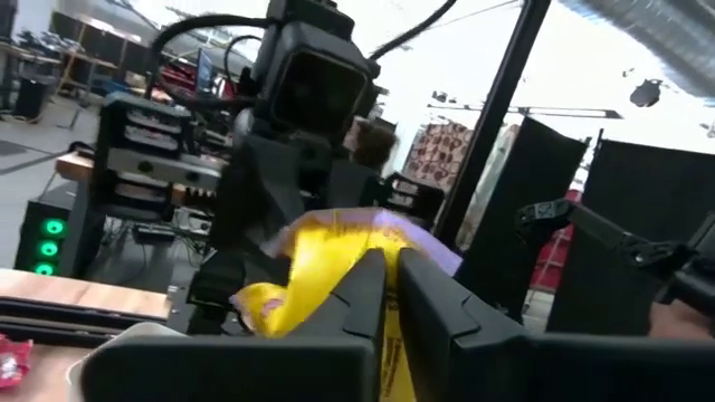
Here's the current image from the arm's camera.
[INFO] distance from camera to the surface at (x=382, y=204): 23.2cm
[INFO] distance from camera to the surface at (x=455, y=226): 66.7cm
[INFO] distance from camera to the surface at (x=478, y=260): 226.9cm
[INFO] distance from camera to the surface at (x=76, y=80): 455.5cm
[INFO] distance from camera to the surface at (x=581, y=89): 356.2cm
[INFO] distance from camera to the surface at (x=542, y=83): 355.2cm
